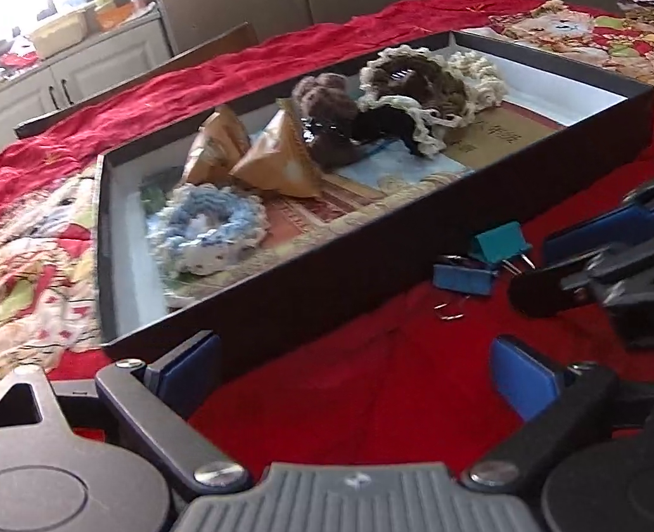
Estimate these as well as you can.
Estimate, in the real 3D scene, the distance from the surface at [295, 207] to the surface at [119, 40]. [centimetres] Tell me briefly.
That's roughly 164.2cm.

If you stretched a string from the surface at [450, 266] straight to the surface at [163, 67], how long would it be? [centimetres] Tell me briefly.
Close to 74.6cm.

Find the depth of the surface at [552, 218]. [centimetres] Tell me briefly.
21.6cm from the camera.

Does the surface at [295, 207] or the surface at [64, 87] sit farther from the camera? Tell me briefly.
That would be the surface at [64, 87].

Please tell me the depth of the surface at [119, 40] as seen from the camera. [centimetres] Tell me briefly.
It's roughly 148.8cm from the lens.

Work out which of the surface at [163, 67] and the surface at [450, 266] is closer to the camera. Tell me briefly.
I'd say the surface at [450, 266].

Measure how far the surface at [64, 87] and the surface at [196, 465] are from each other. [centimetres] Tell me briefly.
My estimate is 185.6cm.

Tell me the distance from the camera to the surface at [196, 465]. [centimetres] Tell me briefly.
6.8cm or so.

